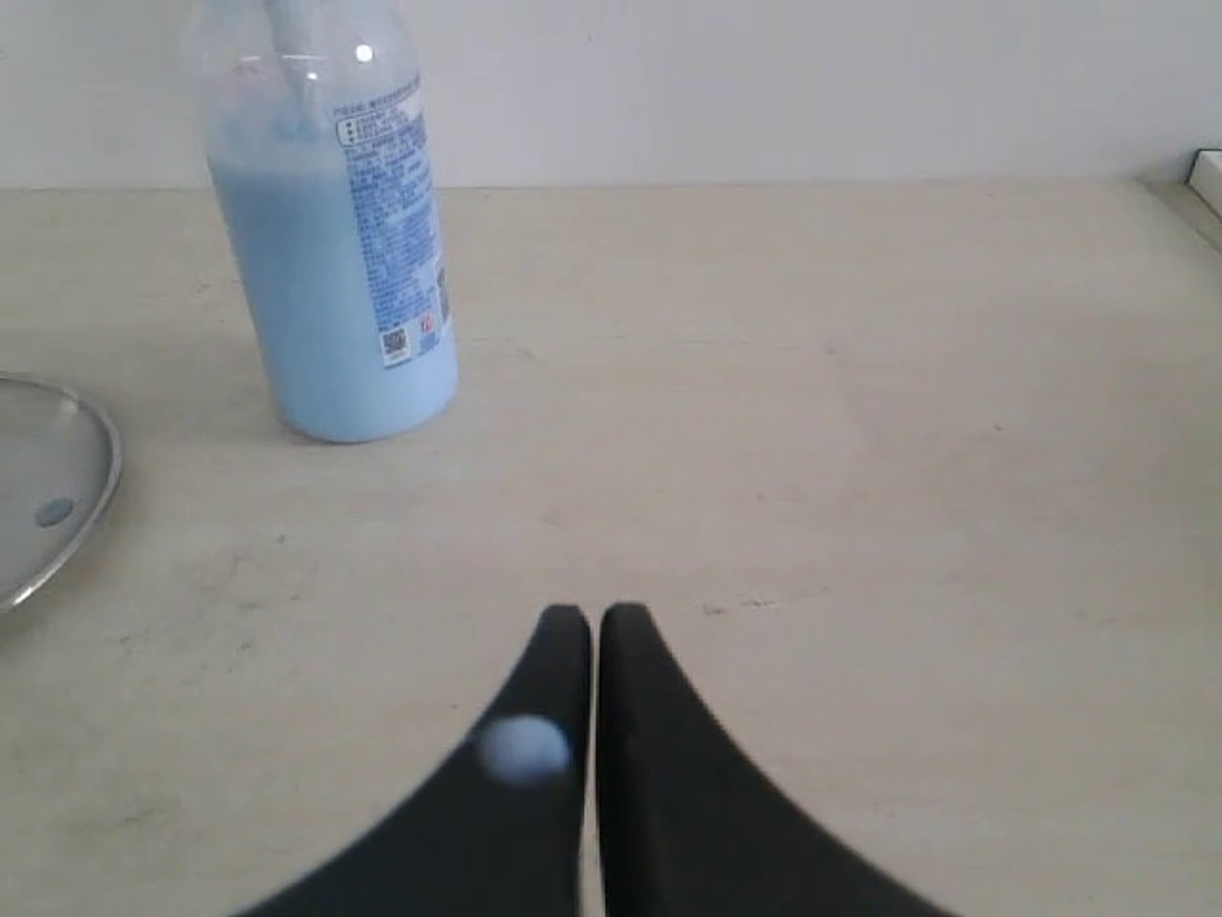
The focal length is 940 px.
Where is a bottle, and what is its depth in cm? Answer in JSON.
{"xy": [354, 247], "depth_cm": 36.6}
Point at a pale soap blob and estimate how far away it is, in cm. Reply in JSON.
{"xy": [526, 747], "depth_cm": 8.2}
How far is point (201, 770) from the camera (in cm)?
29.5
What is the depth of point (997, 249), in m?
0.566
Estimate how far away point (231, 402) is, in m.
0.454
